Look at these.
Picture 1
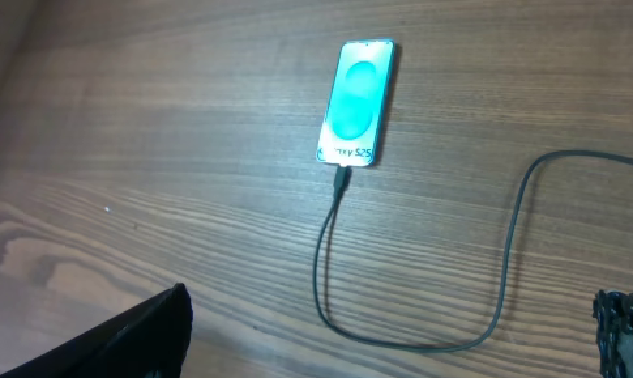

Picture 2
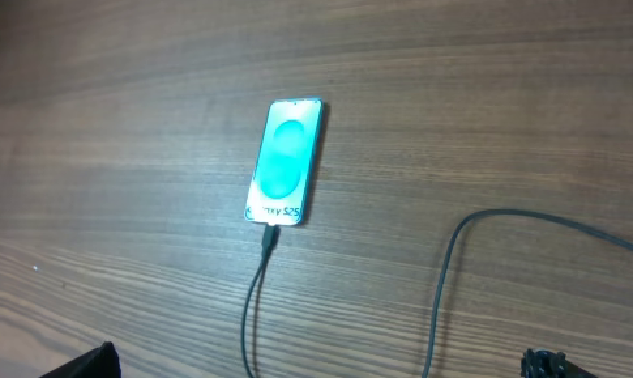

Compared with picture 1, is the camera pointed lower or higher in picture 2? Higher
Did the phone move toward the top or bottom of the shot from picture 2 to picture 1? Top
